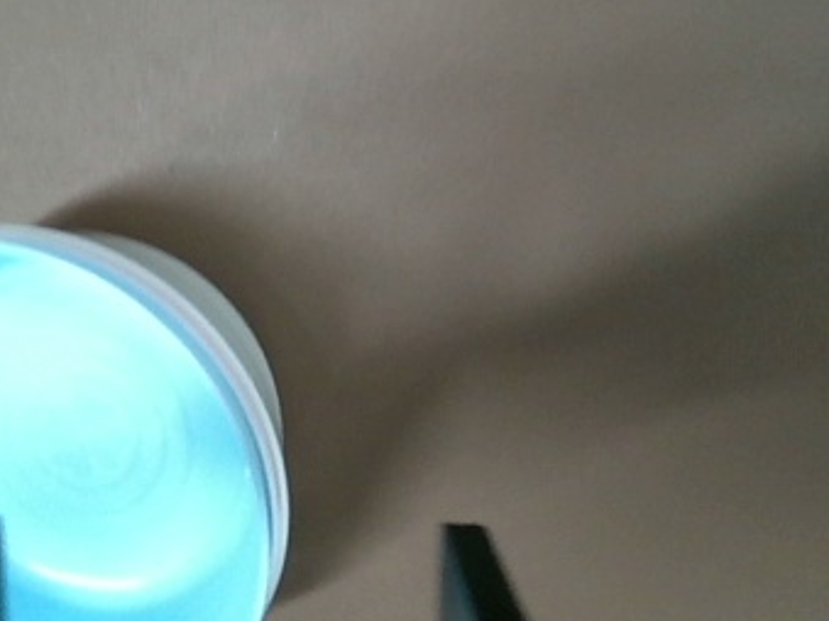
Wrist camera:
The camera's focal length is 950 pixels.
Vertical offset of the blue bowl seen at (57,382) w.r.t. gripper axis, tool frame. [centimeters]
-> up by 0.9cm
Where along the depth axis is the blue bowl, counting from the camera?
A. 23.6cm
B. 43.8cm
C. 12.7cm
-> A
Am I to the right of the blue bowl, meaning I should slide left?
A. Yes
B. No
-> A
